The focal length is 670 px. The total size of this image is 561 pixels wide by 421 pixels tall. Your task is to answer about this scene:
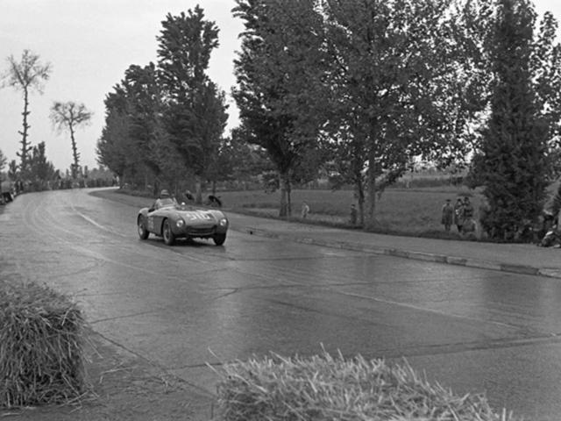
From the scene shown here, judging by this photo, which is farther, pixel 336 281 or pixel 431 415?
pixel 336 281

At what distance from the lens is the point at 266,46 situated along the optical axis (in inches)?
1046

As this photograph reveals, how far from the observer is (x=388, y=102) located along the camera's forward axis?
2272cm

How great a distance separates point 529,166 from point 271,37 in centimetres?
1043

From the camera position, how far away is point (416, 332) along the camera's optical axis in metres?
7.77

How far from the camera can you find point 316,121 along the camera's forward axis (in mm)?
23484

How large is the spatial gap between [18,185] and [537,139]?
57.2m

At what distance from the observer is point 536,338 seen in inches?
296

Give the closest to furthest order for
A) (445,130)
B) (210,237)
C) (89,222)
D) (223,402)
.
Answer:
1. (223,402)
2. (210,237)
3. (445,130)
4. (89,222)

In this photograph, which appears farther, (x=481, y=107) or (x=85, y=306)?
(x=481, y=107)

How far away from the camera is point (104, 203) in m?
44.4

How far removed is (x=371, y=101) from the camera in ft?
74.7

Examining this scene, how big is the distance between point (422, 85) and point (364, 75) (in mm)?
2053

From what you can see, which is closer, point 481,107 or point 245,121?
point 481,107

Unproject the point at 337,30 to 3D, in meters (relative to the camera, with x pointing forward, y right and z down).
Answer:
(22.53, 1.89, -6.02)

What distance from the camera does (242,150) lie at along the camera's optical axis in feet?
150

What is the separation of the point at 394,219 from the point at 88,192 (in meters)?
41.5

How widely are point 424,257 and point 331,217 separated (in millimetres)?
24671

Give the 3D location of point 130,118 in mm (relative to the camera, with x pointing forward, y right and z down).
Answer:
(63781, -14218, -8663)

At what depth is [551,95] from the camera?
66.7ft

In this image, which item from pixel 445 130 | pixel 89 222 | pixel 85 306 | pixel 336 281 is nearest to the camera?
pixel 85 306

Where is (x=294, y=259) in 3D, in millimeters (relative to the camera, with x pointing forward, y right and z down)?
(16062, 324, 1159)

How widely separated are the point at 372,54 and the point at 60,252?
11645 millimetres
